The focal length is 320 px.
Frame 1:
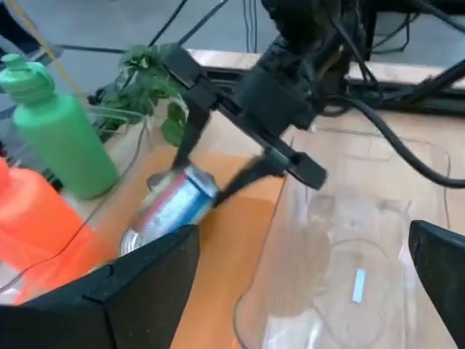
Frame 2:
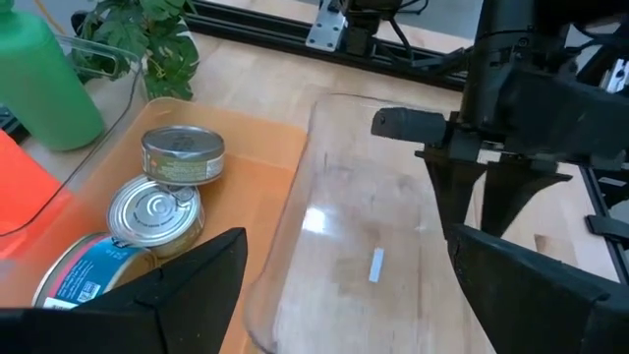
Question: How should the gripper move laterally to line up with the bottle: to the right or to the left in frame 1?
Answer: left

